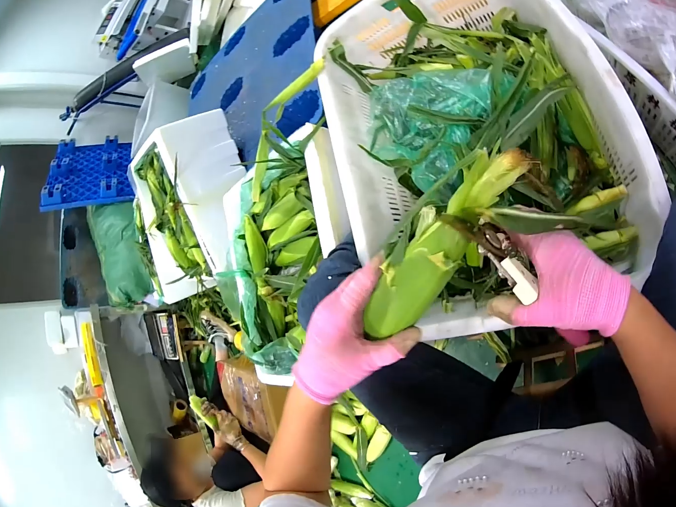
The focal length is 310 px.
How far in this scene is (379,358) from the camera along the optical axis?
0.277 metres

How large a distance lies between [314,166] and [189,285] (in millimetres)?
967

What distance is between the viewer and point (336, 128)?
0.558 m

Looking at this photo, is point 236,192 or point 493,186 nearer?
point 493,186

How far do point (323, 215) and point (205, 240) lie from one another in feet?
1.993

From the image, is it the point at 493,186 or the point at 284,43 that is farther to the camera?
the point at 284,43

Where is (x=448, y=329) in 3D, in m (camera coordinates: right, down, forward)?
(0.156, 0.108, 0.413)

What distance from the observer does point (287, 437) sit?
0.313 metres

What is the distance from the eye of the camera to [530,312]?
204 mm

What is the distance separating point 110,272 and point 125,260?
0.142 m

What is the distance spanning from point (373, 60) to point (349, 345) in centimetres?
70.3

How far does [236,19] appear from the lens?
1586mm

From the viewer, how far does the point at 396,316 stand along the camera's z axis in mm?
274

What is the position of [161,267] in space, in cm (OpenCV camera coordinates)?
(-86.8, 6.0, 134.4)

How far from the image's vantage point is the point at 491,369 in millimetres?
701

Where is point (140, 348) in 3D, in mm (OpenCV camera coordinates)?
(-1625, 748, 2058)

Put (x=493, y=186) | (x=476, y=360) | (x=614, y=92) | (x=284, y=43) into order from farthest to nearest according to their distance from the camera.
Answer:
(x=284, y=43) > (x=476, y=360) > (x=614, y=92) > (x=493, y=186)

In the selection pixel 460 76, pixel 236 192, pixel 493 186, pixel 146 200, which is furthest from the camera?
pixel 146 200

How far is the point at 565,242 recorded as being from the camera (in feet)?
0.662

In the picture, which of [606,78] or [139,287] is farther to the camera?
[139,287]

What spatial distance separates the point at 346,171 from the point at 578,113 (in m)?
0.423

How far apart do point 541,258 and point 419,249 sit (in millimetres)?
103

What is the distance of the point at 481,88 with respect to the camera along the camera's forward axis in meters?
0.441
